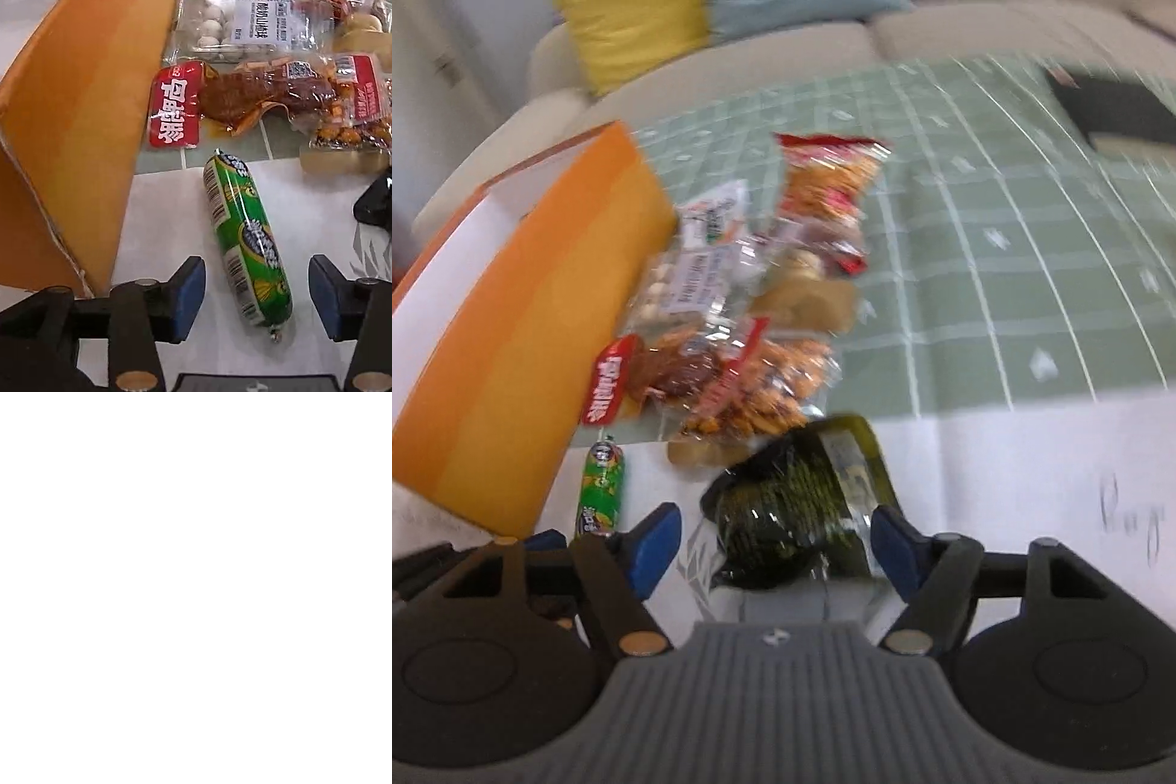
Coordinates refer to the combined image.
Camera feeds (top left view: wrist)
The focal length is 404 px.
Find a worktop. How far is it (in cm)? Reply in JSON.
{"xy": [158, 219], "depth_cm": 19.0}
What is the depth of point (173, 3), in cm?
27.9
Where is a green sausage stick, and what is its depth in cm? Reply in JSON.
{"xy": [247, 241], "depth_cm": 16.0}
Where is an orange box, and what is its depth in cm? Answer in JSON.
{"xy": [39, 133], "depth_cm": 9.3}
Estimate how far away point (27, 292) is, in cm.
15.6
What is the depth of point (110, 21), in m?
0.140
